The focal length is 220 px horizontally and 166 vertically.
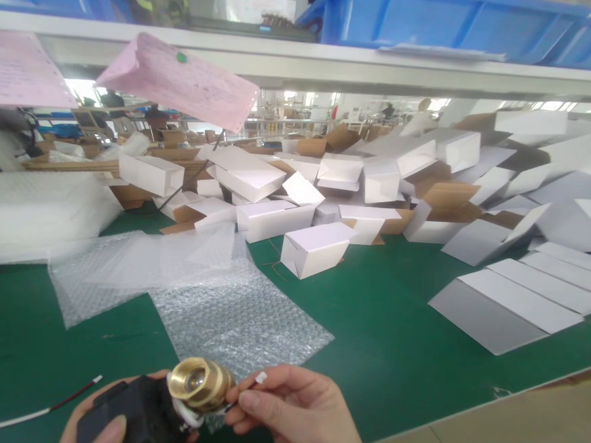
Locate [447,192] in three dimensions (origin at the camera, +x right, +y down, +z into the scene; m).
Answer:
(0.366, -0.093, 0.585)

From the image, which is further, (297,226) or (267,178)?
(297,226)

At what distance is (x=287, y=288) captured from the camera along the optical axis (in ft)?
1.415

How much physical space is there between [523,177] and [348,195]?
40.6cm

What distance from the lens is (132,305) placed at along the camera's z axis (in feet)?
1.070

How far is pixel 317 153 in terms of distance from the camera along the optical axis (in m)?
0.816

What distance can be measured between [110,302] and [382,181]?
0.666 meters

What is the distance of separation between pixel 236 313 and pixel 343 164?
21.13 inches

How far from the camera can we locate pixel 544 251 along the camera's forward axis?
0.464 m

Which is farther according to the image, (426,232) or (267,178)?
(426,232)

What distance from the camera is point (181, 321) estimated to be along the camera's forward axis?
0.312m

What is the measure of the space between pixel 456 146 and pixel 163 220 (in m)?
0.897

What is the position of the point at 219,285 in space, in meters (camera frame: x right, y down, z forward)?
(-0.143, 0.158, 0.380)

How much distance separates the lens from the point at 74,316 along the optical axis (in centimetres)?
29.4

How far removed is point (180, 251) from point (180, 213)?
20.8cm

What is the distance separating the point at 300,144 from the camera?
794 mm

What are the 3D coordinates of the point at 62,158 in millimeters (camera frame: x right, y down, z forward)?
(-671, -243, 549)

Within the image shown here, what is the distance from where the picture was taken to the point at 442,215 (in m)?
0.652

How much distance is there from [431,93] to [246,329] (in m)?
0.813

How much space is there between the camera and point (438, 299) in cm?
39.4
